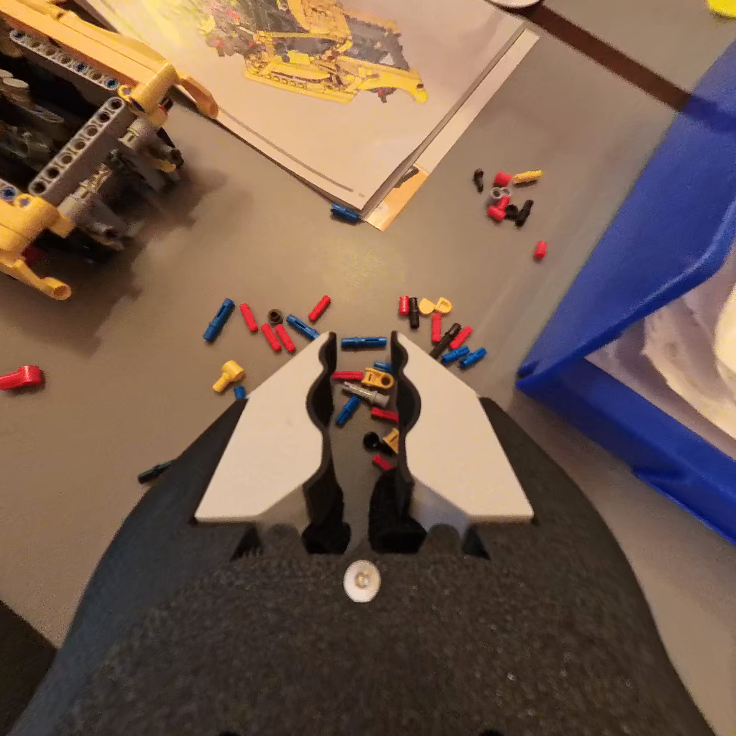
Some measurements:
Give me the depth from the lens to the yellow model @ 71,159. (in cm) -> 13.0 centimetres.
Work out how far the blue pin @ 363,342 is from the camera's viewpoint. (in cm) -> 15.8 centimetres.
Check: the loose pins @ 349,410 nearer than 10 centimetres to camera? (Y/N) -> N.
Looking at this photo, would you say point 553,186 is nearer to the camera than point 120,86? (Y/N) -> N.
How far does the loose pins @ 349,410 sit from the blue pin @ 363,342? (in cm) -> 3.5 centimetres.
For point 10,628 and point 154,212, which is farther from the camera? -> Point 154,212.
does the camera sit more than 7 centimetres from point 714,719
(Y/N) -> Y.
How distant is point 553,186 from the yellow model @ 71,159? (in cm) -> 24.6 centimetres.
